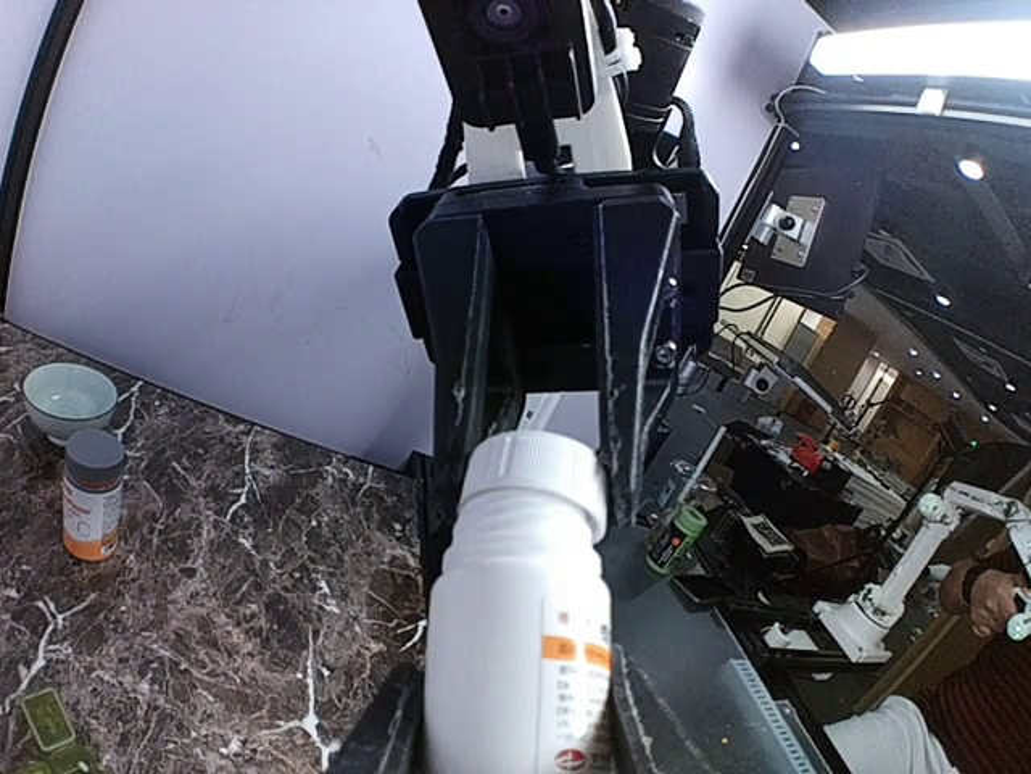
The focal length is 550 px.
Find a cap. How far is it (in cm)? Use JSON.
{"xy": [532, 460], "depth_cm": 9.8}
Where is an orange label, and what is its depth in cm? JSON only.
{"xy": [559, 649], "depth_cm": 7.6}
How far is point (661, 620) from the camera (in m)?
0.714
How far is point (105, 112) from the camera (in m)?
0.549
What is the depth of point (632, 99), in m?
0.191
